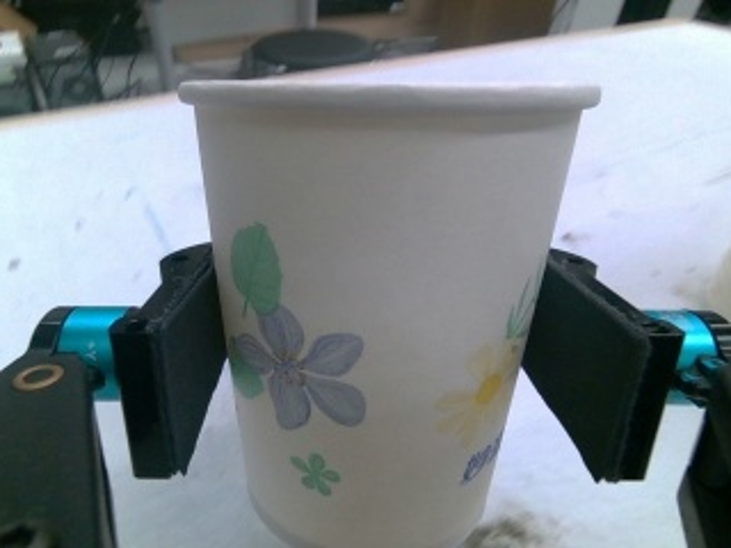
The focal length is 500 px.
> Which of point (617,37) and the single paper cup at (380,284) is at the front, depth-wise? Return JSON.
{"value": "single paper cup at (380,284)"}
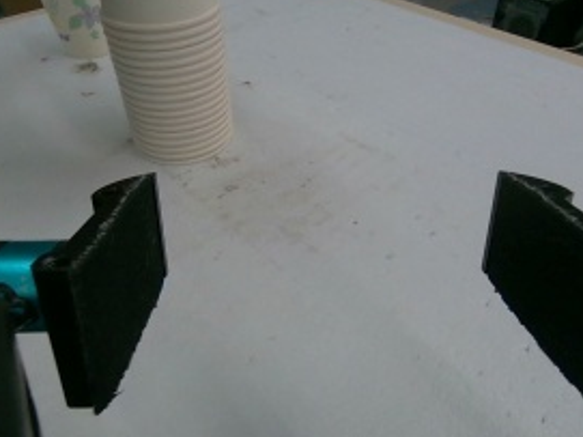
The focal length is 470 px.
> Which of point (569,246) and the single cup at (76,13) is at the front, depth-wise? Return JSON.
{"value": "point (569,246)"}
